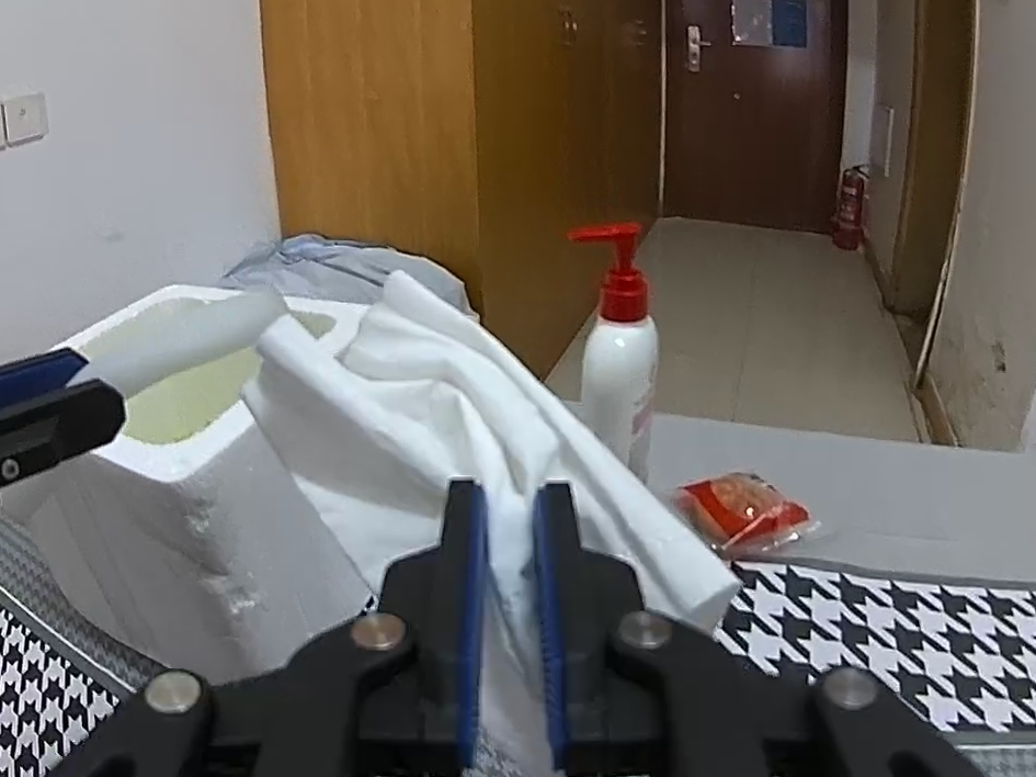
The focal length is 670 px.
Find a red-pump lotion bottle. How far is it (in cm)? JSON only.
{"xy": [622, 348], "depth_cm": 35.4}
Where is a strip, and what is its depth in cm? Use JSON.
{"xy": [201, 336], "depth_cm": 16.4}
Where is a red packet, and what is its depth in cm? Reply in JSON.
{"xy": [743, 508], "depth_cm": 38.3}
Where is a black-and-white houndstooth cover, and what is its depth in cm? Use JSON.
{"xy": [889, 633], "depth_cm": 30.1}
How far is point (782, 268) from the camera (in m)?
2.915
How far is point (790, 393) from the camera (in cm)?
193.1
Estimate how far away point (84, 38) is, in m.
1.002
